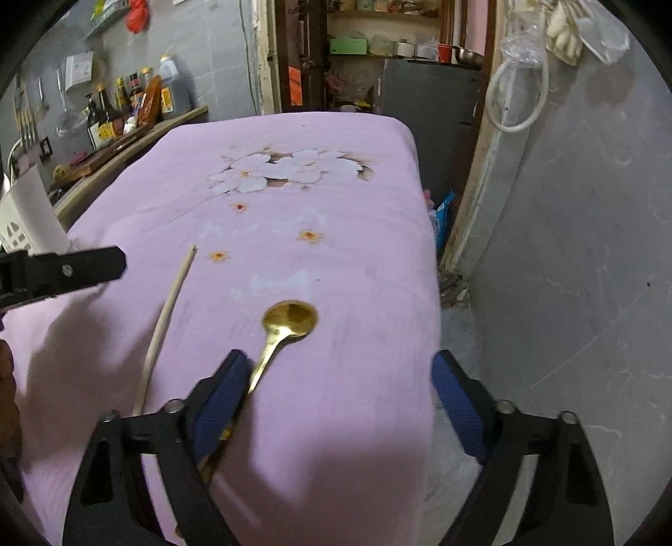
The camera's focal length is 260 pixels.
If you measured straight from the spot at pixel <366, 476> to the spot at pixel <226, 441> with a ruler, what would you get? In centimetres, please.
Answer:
6.3 cm
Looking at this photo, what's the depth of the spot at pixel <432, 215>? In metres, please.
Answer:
1.077 m
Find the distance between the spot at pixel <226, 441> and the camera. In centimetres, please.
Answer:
9.2 cm
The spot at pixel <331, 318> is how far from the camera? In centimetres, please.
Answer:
13.4 cm
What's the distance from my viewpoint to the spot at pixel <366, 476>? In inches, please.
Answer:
3.4 in
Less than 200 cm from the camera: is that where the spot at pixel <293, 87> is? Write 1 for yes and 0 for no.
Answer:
1
